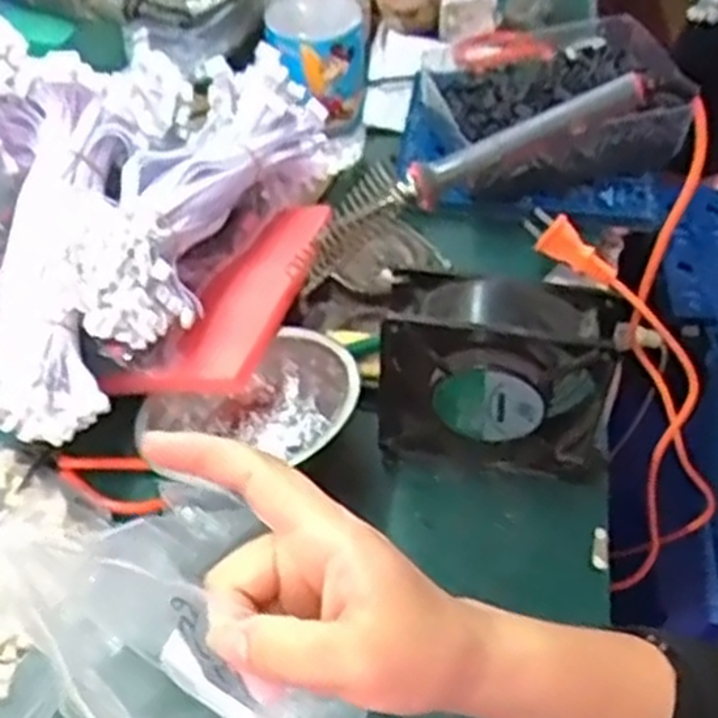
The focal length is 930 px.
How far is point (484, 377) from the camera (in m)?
0.487
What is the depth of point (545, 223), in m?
0.624
